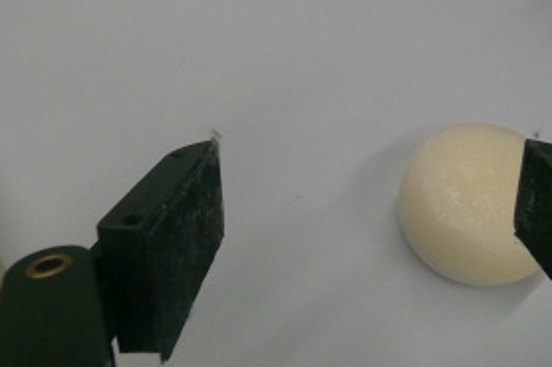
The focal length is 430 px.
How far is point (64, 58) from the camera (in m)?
0.25
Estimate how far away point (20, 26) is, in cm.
26.3
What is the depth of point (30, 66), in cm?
24.3
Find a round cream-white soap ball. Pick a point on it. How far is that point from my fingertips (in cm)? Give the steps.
Where the fingertips would meet: at (360, 171), depth ≈ 11.4 cm
Round cream-white soap ball: at (455, 201), depth ≈ 16.3 cm
Ahead = object depth - fingertip depth = 16.3 - 11.4 = 4.9 cm
Right of the fingertips ≈ 4.0 cm
Down from the fingertips ≈ 1.5 cm
Straight-line distance = √(ahead² + right² + down²) = √(4.9² + 4.0² + 1.5²) = 6.5 cm
